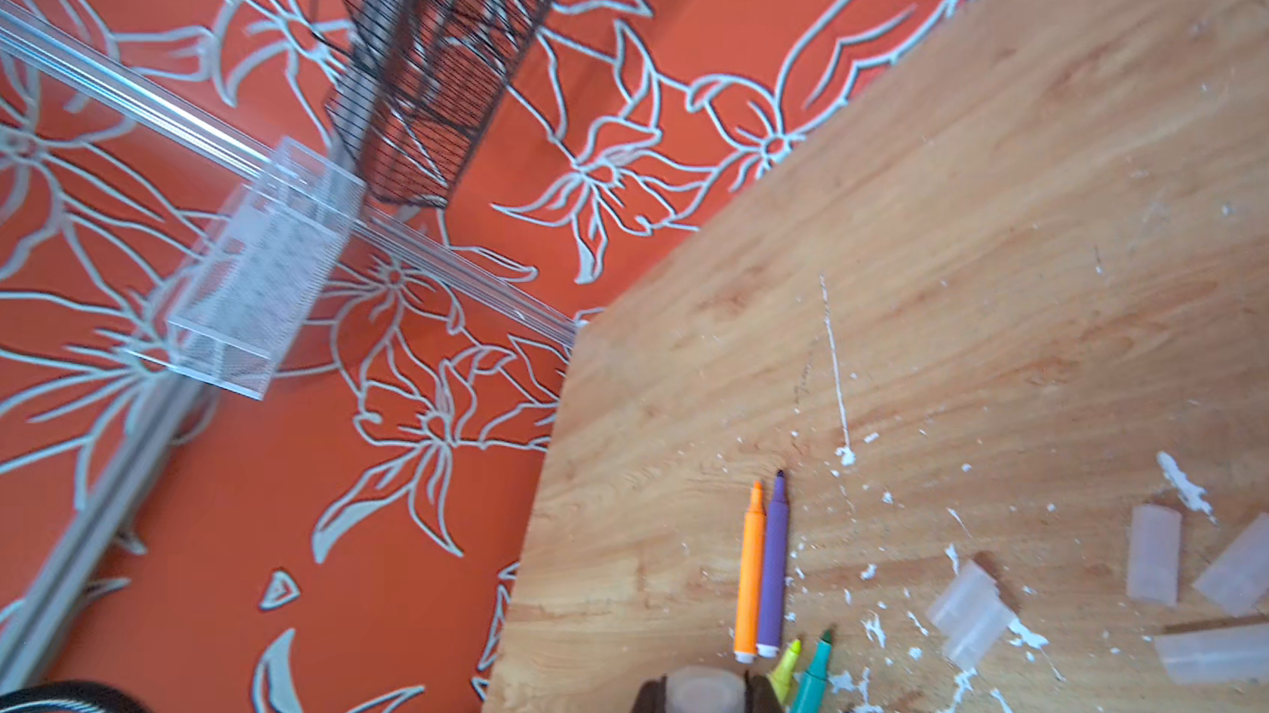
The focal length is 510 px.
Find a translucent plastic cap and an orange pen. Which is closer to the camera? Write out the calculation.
Translucent plastic cap: at (972, 615), depth ≈ 26.1 cm
Orange pen: at (750, 571), depth ≈ 37.1 cm
Comparison: 26.1 < 37.1
Closer: translucent plastic cap
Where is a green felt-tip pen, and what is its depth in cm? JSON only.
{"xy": [810, 687], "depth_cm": 30.4}
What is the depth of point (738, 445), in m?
0.456
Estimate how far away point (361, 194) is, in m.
0.661
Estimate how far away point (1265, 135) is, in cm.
24.0
